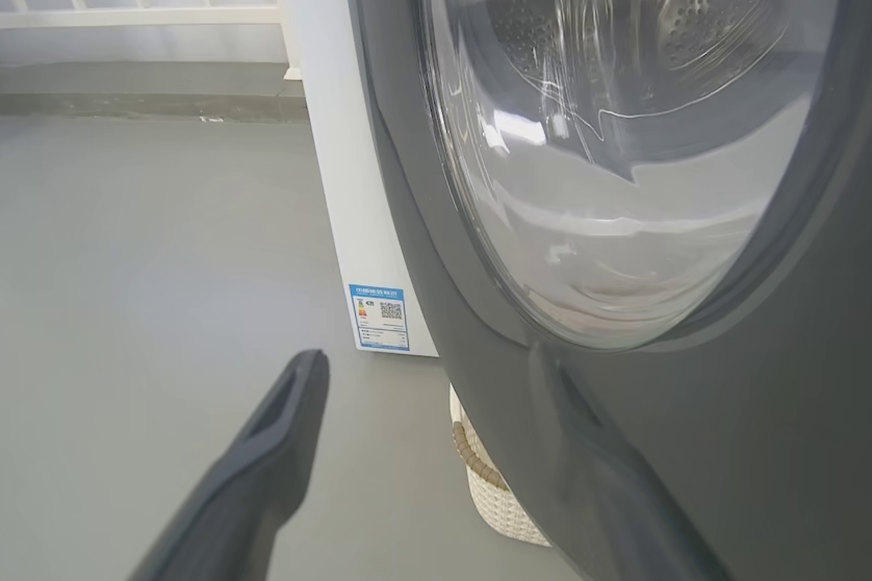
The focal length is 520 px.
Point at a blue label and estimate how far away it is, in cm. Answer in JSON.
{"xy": [382, 318], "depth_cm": 62.0}
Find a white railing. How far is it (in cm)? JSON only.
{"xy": [90, 11], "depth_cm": 124.8}
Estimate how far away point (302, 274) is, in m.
0.828
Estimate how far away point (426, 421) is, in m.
0.607
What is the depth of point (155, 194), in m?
1.053
